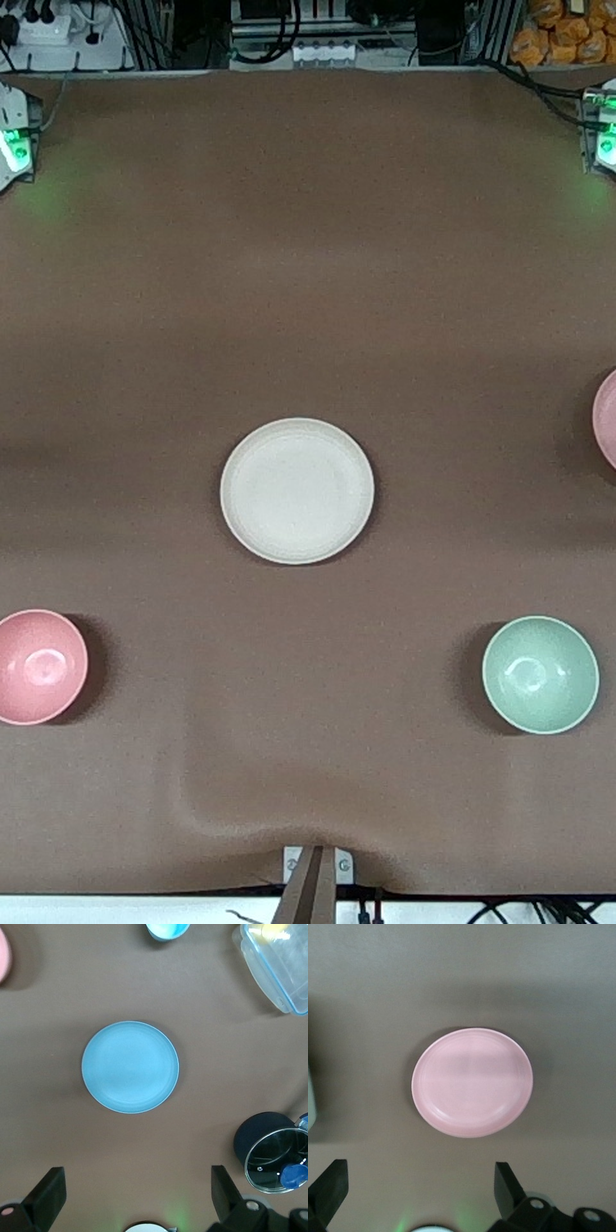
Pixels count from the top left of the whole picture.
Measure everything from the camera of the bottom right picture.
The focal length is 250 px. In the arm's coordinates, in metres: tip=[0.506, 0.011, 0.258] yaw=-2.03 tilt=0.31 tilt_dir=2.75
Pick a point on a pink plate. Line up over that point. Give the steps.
Pink plate: at (471, 1082)
Going straight down, the gripper lands at: (426, 1057)
Error right in the picture: about 0.076 m
Error up in the picture: about -0.050 m
Picture right, in the arm's axes = (cos(yaw), sin(yaw)) = (cos(-2.03), sin(-2.03)) = (-0.443, -0.896)
Picture up, in the arm's axes = (-sin(yaw), cos(yaw)) = (0.896, -0.443)
Move = error right * picture right + error up * picture up = 0.076 * (-0.443, -0.896) + (-0.050) * (0.896, -0.443) = (-0.078, -0.046) m
Goal = tip + move = (0.506, 0.011) + (-0.078, -0.046) = (0.428, -0.035) m
Length of the move = sqrt((-0.078)^2 + (-0.046)^2) = 0.091 m
Lined up before the move (within 0.02 m)? 0.091 >= 0.02, so no
